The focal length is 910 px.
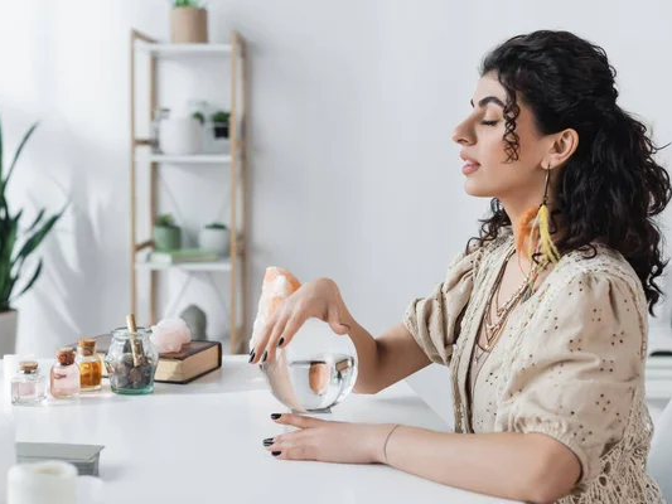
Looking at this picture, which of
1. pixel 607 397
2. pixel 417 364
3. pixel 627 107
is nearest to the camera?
pixel 607 397

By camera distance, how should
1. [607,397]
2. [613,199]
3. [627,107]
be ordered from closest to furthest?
[607,397] → [613,199] → [627,107]

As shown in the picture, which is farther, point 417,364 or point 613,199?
point 417,364

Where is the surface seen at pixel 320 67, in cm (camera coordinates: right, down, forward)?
(-6, -74, 366)

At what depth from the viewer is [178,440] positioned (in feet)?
4.39

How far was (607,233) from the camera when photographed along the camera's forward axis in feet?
4.70

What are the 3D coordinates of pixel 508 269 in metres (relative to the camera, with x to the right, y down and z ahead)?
(0.31, 0.03, 1.62)

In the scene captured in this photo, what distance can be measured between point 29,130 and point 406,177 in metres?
1.51

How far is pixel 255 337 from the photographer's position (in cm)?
140

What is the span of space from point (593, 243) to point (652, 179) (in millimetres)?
158

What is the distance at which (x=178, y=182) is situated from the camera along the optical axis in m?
3.69

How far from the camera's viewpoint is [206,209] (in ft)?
12.1

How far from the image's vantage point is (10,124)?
12.1ft

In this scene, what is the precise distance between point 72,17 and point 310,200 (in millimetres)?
1198

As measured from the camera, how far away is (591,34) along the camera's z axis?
3.48 metres

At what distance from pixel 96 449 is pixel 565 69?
90cm

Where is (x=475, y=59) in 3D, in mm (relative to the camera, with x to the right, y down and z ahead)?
(558, -766, 3643)

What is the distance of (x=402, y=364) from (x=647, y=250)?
50 centimetres

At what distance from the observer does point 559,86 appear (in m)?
1.44

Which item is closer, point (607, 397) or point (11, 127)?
point (607, 397)

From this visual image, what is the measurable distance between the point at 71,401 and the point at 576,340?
83cm

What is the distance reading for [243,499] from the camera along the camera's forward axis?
110 centimetres
